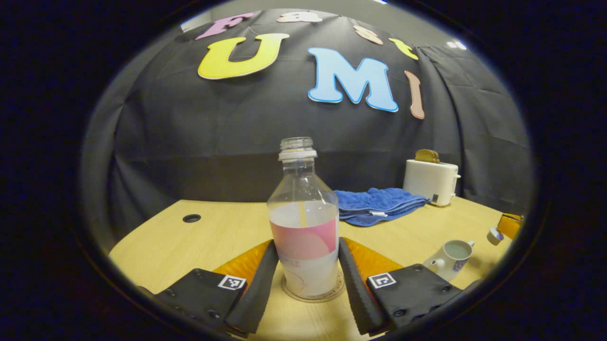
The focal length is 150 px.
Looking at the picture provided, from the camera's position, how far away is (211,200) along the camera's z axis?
447mm

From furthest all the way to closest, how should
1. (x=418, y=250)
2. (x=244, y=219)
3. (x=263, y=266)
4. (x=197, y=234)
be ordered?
(x=244, y=219) → (x=197, y=234) → (x=418, y=250) → (x=263, y=266)

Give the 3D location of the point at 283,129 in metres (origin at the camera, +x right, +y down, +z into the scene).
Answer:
(-0.061, -0.152, 0.454)

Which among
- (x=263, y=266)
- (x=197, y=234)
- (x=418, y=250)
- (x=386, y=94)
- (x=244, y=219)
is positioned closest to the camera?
(x=263, y=266)

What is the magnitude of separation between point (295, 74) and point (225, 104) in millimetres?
268

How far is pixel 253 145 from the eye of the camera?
0.443 metres

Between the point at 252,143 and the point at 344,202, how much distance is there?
34.1 cm

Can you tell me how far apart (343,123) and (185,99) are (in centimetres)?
59.0

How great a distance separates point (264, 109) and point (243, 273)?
18.81 inches

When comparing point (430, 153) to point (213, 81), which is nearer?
point (213, 81)

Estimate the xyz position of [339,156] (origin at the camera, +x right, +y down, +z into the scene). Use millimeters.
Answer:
(123, -62, 500)

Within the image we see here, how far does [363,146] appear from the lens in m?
0.510

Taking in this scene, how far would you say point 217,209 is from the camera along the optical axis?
0.405m

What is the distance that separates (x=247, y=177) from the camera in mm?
456

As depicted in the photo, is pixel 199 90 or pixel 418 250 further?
pixel 199 90

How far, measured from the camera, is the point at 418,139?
56.4 centimetres

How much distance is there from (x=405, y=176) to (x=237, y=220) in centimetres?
66.4

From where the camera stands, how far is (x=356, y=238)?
11.22 inches

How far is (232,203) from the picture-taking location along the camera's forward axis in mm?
458

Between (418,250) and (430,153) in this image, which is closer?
(418,250)

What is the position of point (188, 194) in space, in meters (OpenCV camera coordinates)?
(-0.412, 0.092, 0.425)

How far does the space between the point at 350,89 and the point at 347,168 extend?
336 mm

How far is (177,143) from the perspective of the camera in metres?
0.385
